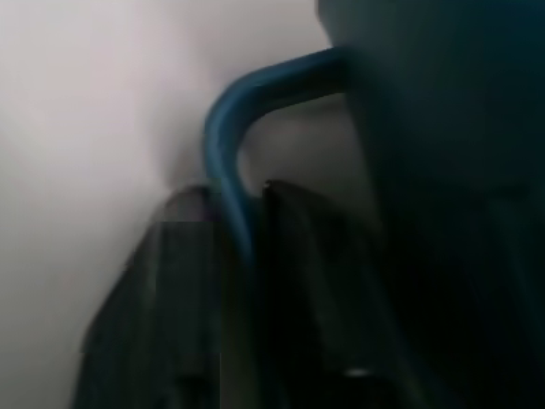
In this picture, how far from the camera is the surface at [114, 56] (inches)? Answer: Close to 4.2 inches.
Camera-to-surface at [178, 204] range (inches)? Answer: I'd say 3.2 inches.
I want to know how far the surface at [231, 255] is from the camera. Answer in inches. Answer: That's 3.4 inches.
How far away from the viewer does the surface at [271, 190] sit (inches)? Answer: 3.3 inches, roughly.
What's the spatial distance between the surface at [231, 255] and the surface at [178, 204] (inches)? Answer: approx 0.5 inches
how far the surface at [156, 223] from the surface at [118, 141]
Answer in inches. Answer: Roughly 1.3 inches.
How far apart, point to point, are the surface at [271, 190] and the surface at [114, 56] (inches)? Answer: They're about 1.9 inches apart.
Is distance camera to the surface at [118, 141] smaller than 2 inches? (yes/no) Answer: No.
